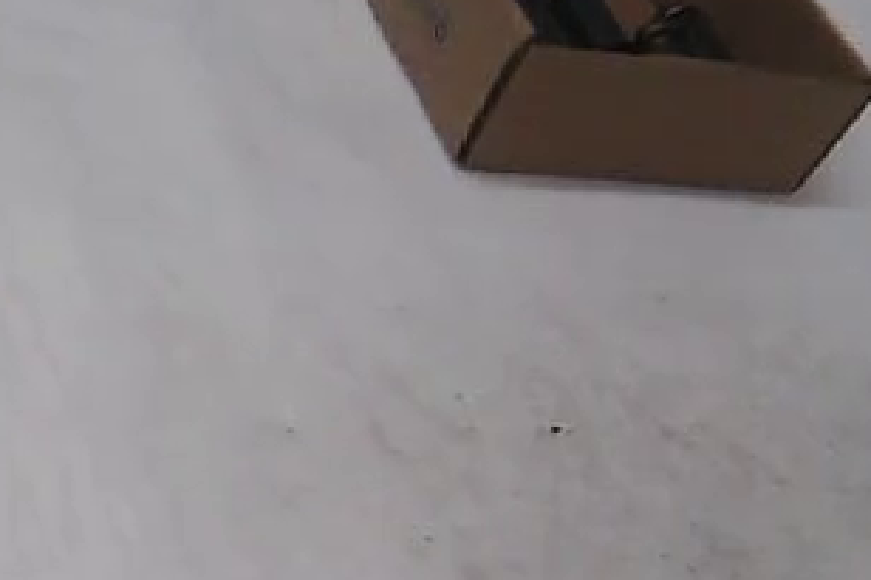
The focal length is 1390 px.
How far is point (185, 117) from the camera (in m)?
0.41
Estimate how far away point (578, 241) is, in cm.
44.2
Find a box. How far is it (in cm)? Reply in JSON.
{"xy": [660, 114], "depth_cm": 45.6}
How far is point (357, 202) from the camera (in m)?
0.42
